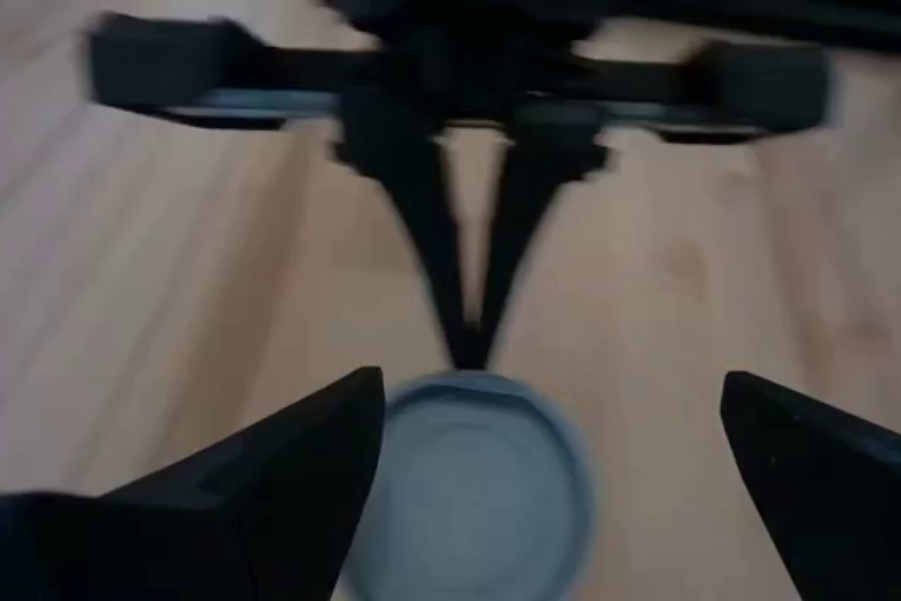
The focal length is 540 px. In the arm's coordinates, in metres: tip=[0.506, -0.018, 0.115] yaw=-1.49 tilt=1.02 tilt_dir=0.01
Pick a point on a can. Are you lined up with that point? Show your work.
Can: pixel (473, 486)
Spot straight below the gripper: (543, 470)
Gap right in the image ≈ -0.018 m
Gap up in the image ≈ -0.004 m
Image right, in the arm's axes = (cos(yaw), sin(yaw)) = (cos(-1.49), sin(-1.49)) = (0.081, -0.997)
Image up, in the arm's axes = (-sin(yaw), cos(yaw)) = (0.997, 0.081)
Move = gap right × image right + gap up × image up = -0.018 × (0.081, -0.997) + (-0.004) × (0.997, 0.081) = (-0.005, 0.018) m
Goal = tip + move = (0.506, -0.018) + (-0.005, 0.018) = (0.501, 0.000) m
Distance to move = √((-0.005)² + 0.018²) = 0.019 m
Lined up (within 0.02 m)? 0.019 < 0.02, so yes
